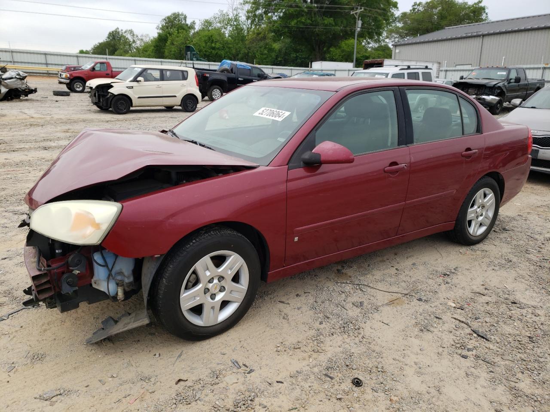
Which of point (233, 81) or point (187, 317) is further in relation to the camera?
point (233, 81)

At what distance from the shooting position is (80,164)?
2.93 metres

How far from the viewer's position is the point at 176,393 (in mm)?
2477

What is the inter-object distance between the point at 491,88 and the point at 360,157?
51.8ft

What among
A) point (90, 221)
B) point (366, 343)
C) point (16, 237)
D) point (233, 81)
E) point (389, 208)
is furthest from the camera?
point (233, 81)

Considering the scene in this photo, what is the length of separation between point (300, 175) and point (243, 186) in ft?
1.48

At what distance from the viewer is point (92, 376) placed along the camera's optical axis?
2.59m

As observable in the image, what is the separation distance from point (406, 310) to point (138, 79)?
14.0 m

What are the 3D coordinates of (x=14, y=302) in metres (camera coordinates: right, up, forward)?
(-1.96, -0.73, 3.32)

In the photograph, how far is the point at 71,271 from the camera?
260cm

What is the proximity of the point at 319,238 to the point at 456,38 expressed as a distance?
53.7 m

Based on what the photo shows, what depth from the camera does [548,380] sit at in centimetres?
269

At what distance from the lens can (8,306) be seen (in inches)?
128

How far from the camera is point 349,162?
10.1 feet

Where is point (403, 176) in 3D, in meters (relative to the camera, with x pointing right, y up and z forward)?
(1.08, 0.25, 3.68)

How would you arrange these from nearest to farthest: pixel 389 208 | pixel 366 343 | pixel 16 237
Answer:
1. pixel 366 343
2. pixel 389 208
3. pixel 16 237

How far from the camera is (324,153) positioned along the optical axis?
3029 mm

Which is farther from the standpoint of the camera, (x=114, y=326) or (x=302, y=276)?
(x=302, y=276)

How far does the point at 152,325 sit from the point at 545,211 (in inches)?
214

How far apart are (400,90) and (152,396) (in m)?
3.04

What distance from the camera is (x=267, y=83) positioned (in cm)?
408

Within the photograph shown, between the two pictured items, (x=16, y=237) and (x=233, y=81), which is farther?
(x=233, y=81)

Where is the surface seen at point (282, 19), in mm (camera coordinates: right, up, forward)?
(874, 22952, 54156)
